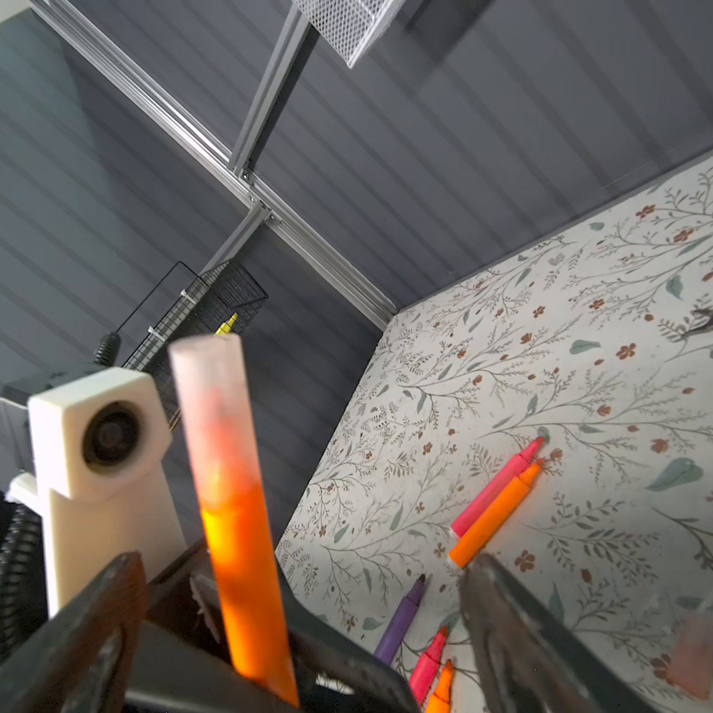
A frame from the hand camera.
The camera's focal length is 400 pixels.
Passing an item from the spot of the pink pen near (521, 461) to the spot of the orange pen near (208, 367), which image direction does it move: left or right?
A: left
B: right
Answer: A: left
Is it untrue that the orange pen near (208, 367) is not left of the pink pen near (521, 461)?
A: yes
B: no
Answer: A: yes
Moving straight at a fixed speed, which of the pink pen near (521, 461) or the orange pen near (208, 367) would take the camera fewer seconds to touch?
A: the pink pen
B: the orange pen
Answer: B: the orange pen
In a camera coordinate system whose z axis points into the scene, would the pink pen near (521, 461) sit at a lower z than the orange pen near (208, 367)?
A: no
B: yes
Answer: A: no
